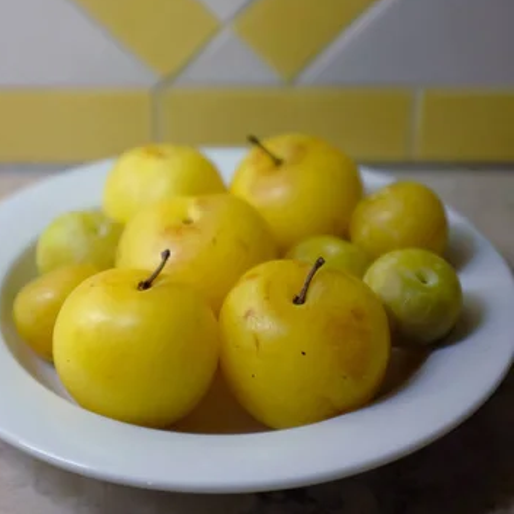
Prompt: How much is the width of the green plum at x=417, y=294?
Response: 0.039 metres.

